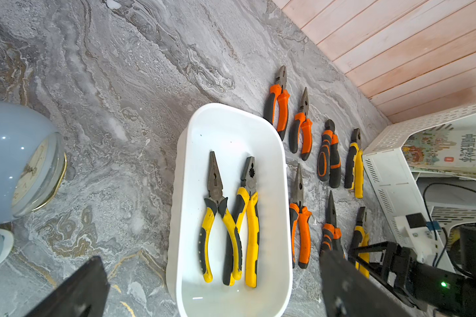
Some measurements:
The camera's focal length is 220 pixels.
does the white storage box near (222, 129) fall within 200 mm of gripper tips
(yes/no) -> no
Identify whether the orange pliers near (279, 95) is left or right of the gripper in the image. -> right
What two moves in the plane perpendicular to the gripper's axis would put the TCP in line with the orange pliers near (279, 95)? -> right: 13.0 cm and down: 4.2 cm
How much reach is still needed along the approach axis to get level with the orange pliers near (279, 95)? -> roughly 36.1 cm
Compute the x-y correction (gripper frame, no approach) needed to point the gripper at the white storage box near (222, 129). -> right: 1.4 cm and down: 6.0 cm
